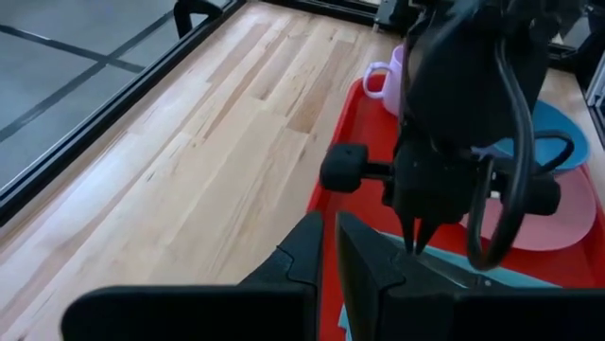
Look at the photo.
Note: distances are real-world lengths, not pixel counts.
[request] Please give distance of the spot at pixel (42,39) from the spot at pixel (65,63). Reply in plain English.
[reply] Roughly 0.376m in a straight line.
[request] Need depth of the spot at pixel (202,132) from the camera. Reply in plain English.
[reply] The spot at pixel (202,132) sits about 0.459m away.
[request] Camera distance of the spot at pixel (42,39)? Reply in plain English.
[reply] 2.070m or so.
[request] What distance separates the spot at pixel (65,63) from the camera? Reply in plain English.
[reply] 1.929m.
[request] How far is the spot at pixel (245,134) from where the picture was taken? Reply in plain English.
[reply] 0.463m or so.
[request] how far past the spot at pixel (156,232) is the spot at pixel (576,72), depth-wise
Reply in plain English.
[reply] Roughly 0.334m farther from the camera.
